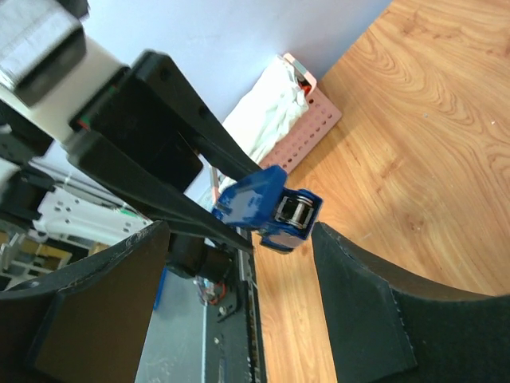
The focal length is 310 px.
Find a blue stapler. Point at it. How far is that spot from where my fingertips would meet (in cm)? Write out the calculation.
Where the fingertips would meet: at (239, 230), depth ≈ 14.9 cm
Blue stapler: at (257, 203), depth ≈ 15.2 cm
Ahead = object depth - fingertip depth = 15.2 - 14.9 = 0.3 cm
Right of the fingertips ≈ 0.9 cm
Down from the fingertips ≈ -1.3 cm
Total distance = √(ahead² + right² + down²) = √(0.3² + 0.9² + (-1.3)²) = 1.6 cm
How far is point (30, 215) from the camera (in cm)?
45.2
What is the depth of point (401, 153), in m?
0.404
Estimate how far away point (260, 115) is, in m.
0.518
